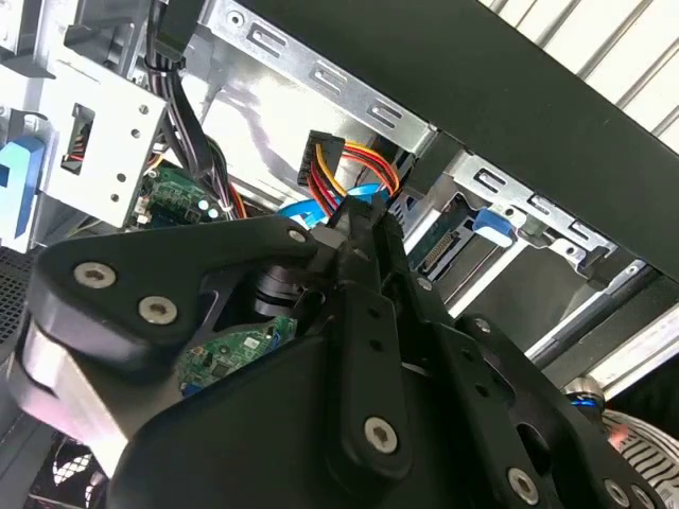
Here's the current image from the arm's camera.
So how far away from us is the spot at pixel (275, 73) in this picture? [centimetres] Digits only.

29.5

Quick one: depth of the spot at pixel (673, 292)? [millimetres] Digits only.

174

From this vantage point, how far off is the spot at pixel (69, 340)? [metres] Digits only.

0.066

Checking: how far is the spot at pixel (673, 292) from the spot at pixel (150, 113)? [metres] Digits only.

0.219

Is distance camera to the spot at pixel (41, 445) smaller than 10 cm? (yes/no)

no

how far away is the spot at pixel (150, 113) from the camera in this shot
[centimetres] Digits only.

15.0

